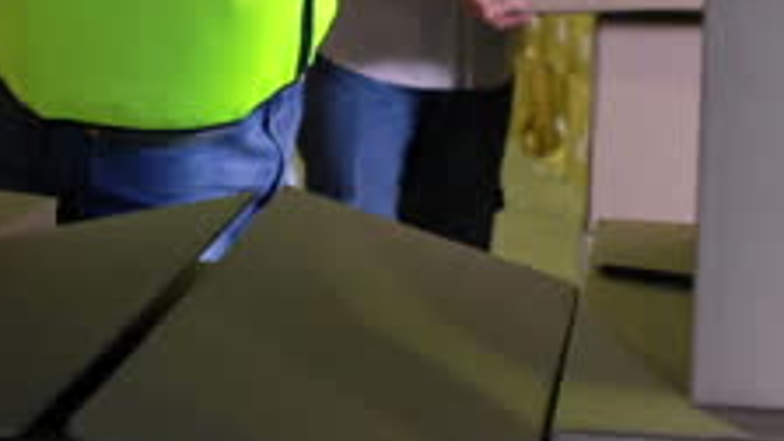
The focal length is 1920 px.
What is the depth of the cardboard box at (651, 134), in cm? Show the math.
Edges: (648, 19), (641, 222)
Real size: about 28.2 cm
Size in pixels = sqrt((648 - 641)^2 + (222 - 19)^2) = 203 px
Distance from the camera = focal length * real size / size in pixels = 1920 * 28.2 / 203 = 266.7 cm
